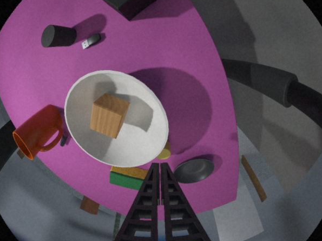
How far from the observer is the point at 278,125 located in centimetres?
36.2

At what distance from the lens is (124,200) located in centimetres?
39.7

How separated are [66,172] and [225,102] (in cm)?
54.6

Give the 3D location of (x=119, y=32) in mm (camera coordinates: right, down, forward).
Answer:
(-60, -127, 126)

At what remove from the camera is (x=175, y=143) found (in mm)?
226

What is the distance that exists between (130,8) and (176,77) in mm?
117

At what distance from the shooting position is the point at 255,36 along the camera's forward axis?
0.876ft

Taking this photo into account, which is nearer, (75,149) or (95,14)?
(95,14)

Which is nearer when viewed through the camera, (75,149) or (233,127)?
(233,127)

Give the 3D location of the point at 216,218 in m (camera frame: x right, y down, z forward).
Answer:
(0.733, 1.298, 1.026)

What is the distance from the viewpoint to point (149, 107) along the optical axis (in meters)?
0.171

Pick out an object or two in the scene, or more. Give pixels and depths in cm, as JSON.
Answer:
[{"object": "block", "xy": [128, 2], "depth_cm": 7.3}, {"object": "bowl", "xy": [136, 128], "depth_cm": 20.0}, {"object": "sponge", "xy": [128, 177], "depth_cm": 23.3}, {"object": "USB stick", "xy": [91, 40], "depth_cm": 12.0}, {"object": "cylinder", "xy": [165, 152], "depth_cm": 20.4}, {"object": "cube", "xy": [109, 115], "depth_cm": 13.7}]

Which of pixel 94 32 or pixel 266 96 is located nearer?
pixel 94 32

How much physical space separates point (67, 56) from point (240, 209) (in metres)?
1.922

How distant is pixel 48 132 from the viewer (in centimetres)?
15.1

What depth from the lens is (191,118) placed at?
199 mm

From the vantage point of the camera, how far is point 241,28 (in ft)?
1.001

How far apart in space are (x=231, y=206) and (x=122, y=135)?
1734 mm
